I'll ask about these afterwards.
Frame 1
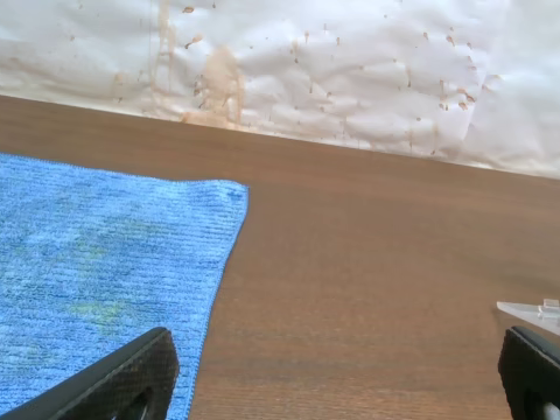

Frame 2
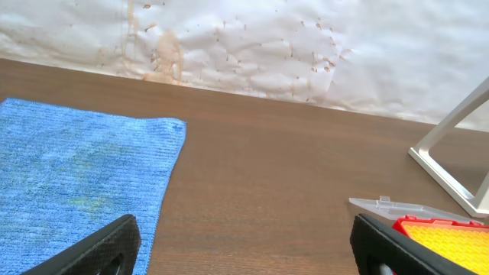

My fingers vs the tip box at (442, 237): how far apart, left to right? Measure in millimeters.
200 right
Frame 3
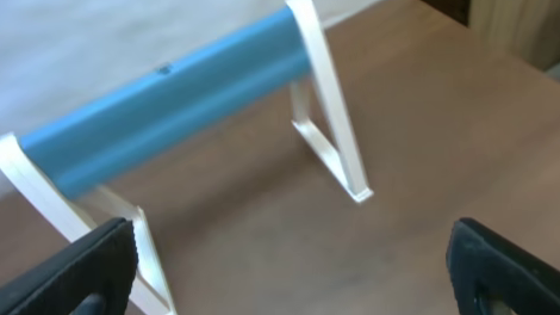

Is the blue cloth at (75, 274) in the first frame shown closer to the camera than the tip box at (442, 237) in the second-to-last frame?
No
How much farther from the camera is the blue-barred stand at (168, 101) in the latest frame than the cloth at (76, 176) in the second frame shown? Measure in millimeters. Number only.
53
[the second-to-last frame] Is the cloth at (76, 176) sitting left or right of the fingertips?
left
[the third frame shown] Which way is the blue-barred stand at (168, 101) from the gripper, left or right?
left
